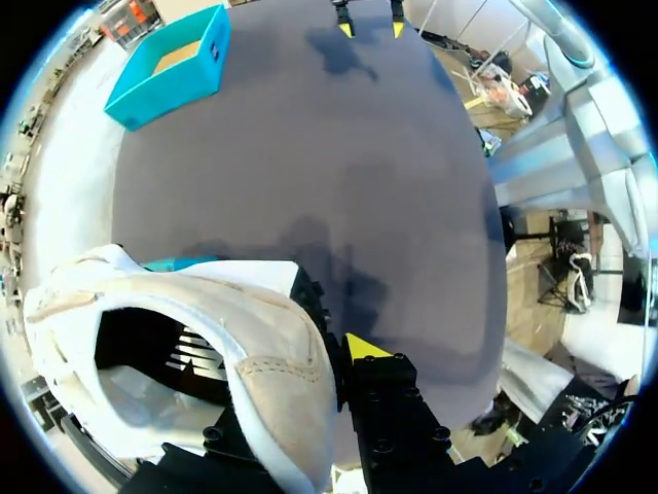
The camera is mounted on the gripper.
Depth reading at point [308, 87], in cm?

About 38.5 cm

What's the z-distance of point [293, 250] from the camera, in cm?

About 37.8 cm

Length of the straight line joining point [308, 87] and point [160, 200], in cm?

About 40.8 cm

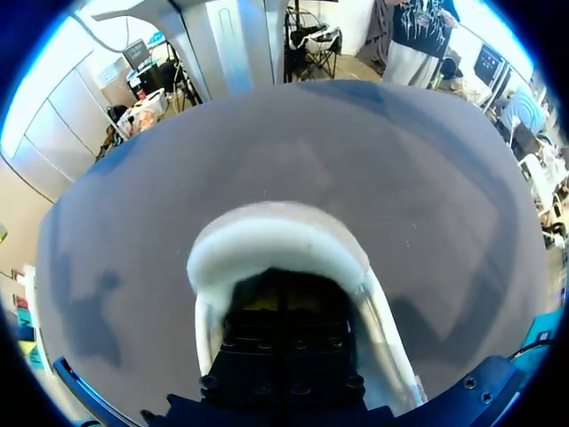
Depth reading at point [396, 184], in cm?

About 17.3 cm

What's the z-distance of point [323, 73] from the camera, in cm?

About 160.8 cm

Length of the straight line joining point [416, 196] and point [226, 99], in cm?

About 30.3 cm

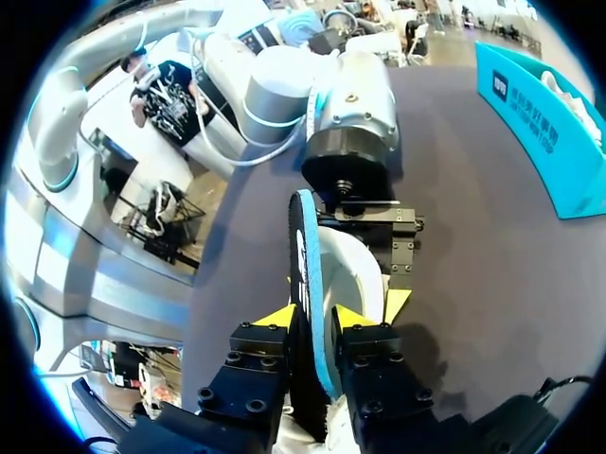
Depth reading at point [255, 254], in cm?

About 30.3 cm

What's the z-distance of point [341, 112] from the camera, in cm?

About 18.9 cm

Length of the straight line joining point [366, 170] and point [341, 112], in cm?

About 10.3 cm

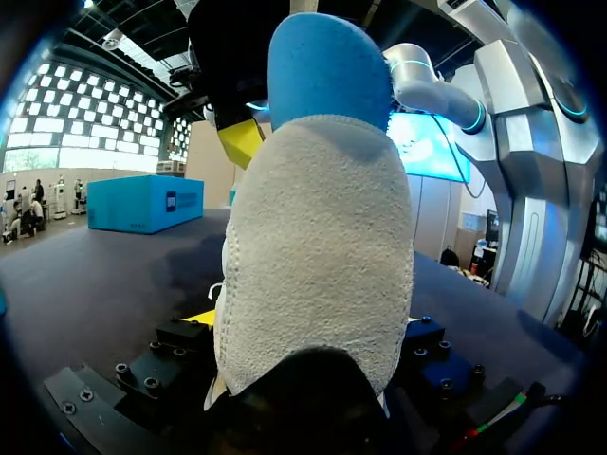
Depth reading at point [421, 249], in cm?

About 232.9 cm

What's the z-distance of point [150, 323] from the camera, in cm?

About 11.8 cm

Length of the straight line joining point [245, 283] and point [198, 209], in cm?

About 73.0 cm

